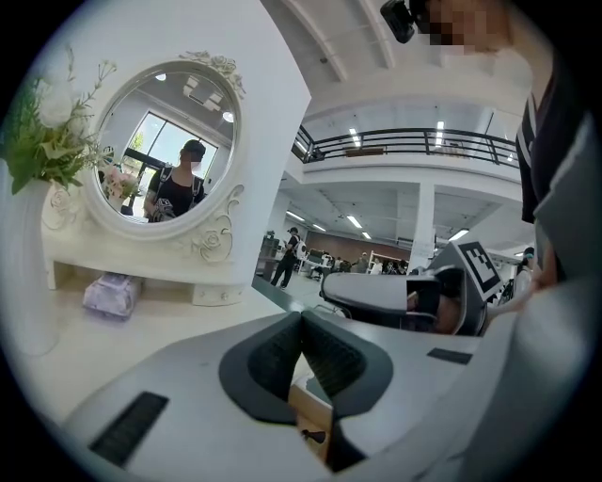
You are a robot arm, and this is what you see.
How far from the spot at pixel (343, 222) is the spot at pixel (204, 193), in cm? Answer in JSON.
Answer: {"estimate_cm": 498.6}
How much larger is the depth of the spot at pixel (290, 147) than that of the spot at pixel (242, 232), in cm? Answer in JSON.
Answer: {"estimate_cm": 14.5}
Give me the direct distance from the spot at pixel (218, 128) to the spot at pixel (290, 147). Measure in cm. Answer in JSON.
Answer: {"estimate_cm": 41.1}
I need the actual distance from the spot at pixel (284, 322) to the spot at pixel (222, 163), not the on-screen one. Measure in cm. Answer in JSON.
Answer: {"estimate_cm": 55.4}
